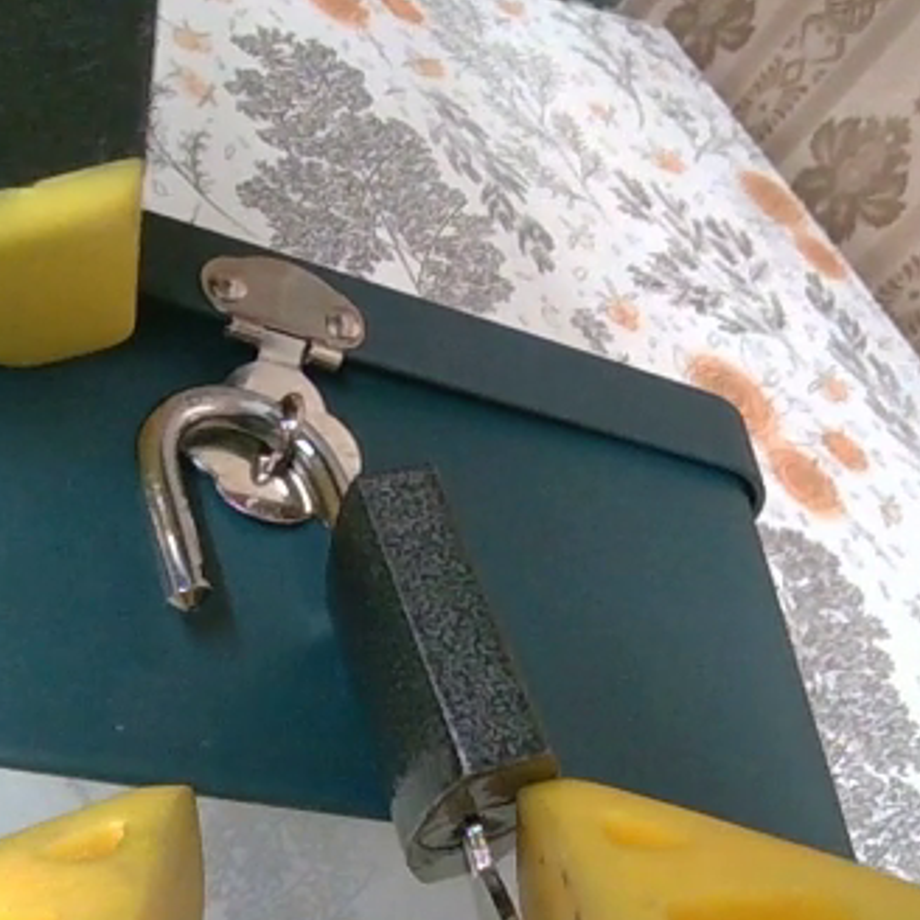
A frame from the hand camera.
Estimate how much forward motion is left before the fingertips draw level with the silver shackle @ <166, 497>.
1.2 in
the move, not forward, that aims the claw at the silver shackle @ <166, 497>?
left: 0.8 in, up: 0.6 in
